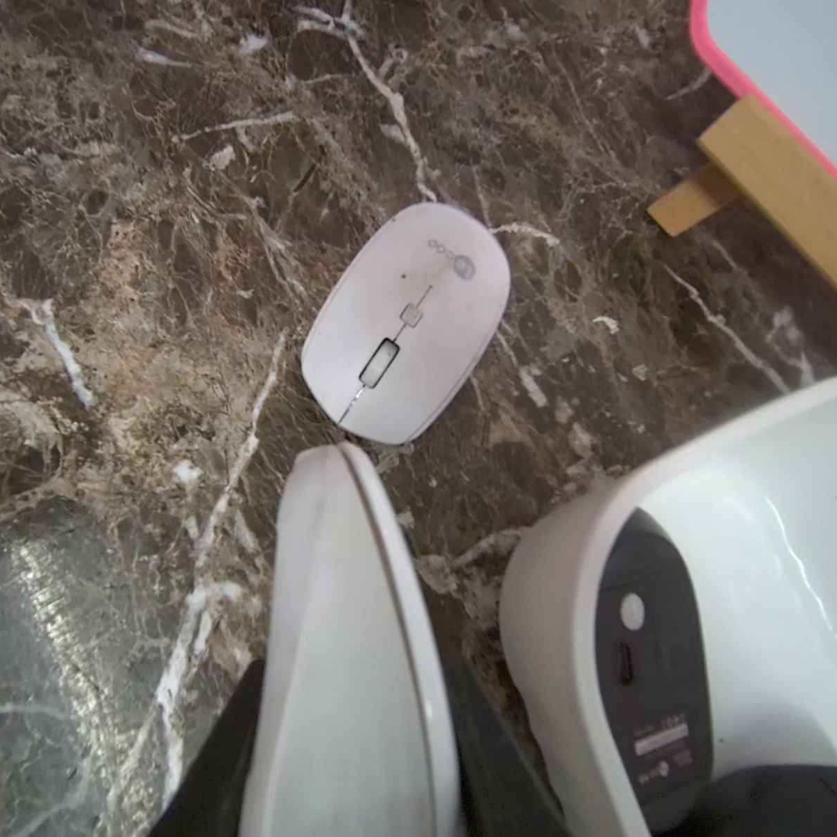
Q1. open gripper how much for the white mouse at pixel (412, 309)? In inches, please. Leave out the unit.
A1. 2.3

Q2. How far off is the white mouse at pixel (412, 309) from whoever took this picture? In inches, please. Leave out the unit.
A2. 6.7

